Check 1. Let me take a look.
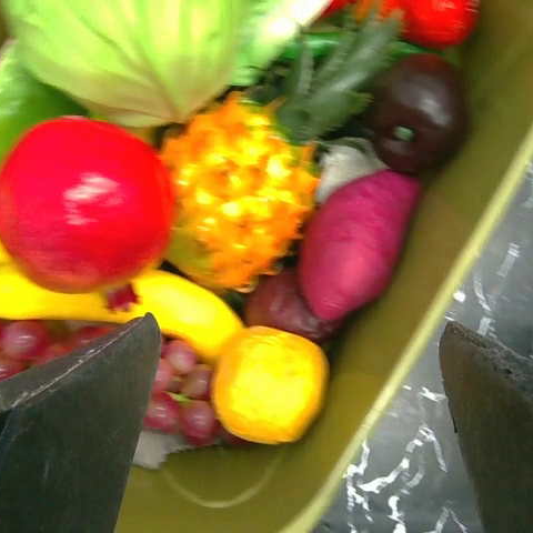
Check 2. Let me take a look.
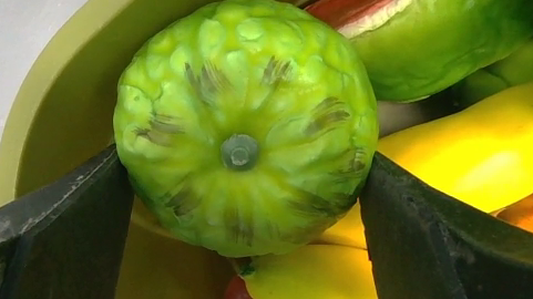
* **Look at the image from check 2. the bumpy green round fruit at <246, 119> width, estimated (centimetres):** 6.8
